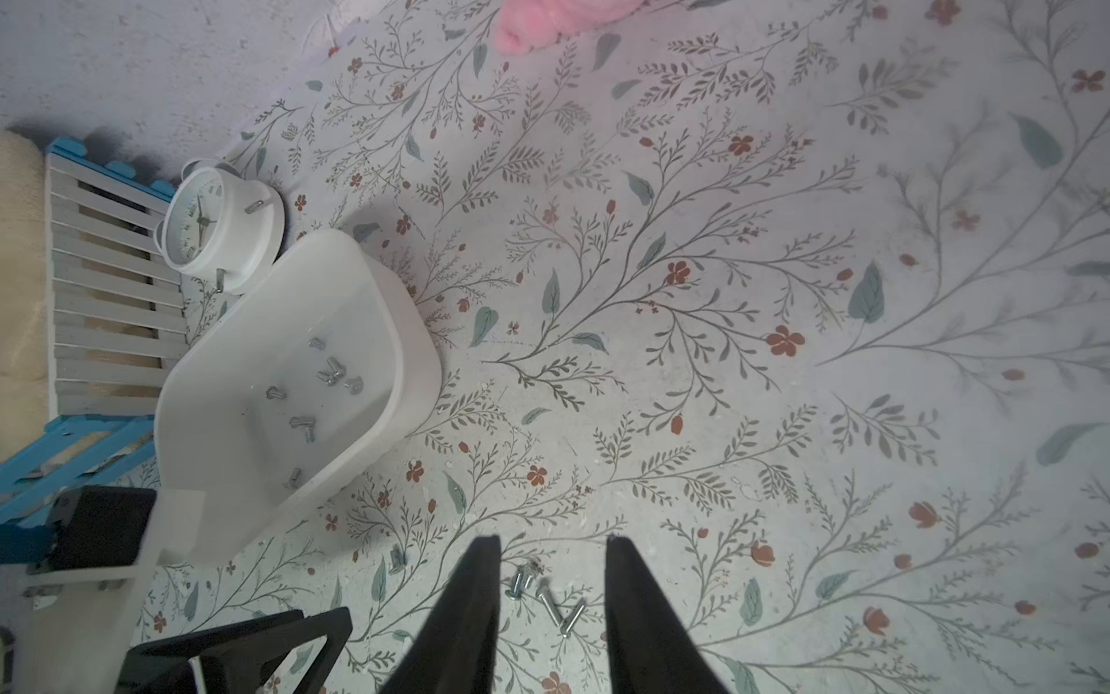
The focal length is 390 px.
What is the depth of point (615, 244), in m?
0.282
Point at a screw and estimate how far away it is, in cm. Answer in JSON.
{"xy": [580, 608], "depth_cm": 24.9}
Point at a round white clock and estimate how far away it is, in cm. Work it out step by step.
Pixel: (217, 237)
Edges: (200, 278), (244, 179)
Apparent size = sqrt((244 - 200)^2 + (278 - 179)^2) = 108 px
True size: about 9.8 cm
Distance from the camera = focal length * true size / apparent size = 390 * 9.8 / 108 = 35.4 cm
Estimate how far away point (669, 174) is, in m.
0.275
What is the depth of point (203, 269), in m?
0.366
